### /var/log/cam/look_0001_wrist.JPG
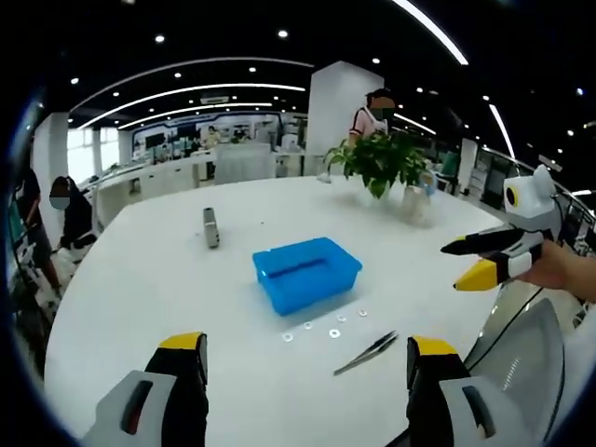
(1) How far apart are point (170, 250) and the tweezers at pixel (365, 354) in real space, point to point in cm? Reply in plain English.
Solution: Around 50.2 cm, point to point.
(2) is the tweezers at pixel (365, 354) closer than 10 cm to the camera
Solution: no
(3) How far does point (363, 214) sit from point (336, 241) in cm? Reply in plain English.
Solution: Looks like 24.4 cm.
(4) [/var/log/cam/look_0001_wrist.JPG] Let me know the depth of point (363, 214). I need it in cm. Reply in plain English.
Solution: Roughly 70.0 cm.
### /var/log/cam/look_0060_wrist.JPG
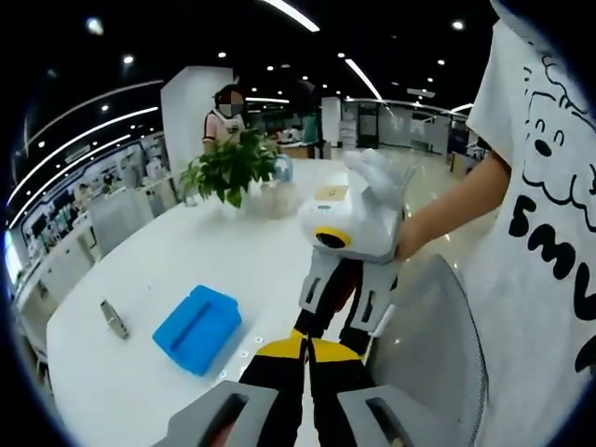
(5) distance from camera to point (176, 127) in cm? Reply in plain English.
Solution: It's about 238.2 cm away.
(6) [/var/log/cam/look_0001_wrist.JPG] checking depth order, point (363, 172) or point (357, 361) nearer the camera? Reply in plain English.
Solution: Point (357, 361), it seems.
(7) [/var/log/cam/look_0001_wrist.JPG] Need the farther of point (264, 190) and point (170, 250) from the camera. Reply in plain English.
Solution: Farther: point (264, 190)
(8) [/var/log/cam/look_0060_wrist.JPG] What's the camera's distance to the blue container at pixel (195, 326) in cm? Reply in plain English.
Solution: Approximately 34.7 cm.
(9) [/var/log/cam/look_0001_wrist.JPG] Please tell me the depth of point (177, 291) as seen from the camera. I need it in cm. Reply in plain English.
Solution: The camera is 31.4 cm from point (177, 291).
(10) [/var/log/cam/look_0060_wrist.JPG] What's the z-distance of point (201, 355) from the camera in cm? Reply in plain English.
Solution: About 26.1 cm.
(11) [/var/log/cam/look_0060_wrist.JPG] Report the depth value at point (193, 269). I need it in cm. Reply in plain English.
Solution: About 50.7 cm.
